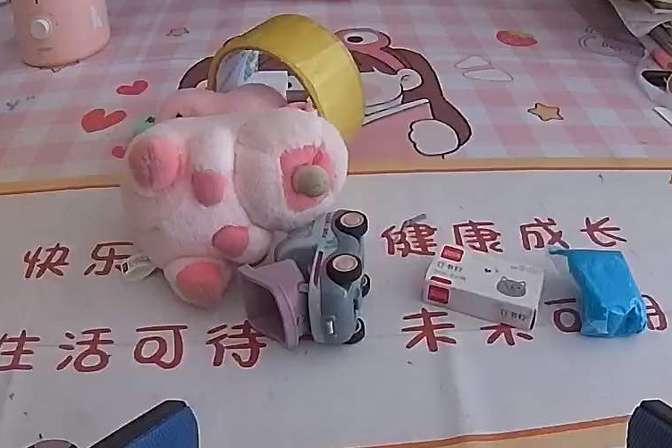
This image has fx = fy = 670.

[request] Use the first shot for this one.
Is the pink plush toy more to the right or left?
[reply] Left
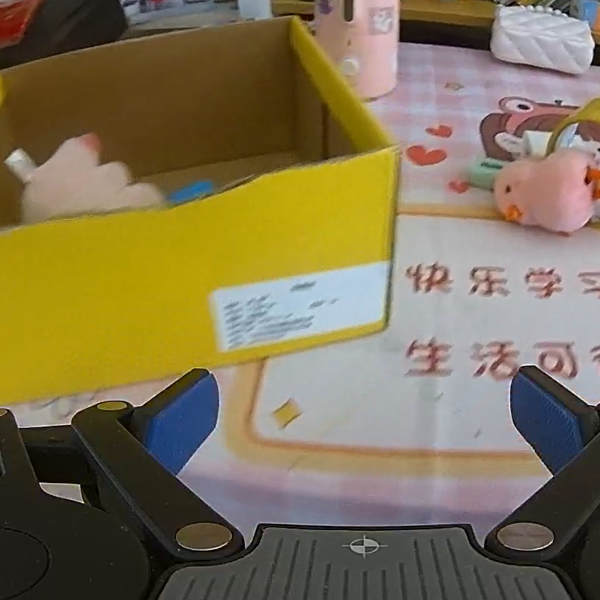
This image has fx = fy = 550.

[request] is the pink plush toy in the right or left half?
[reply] Left
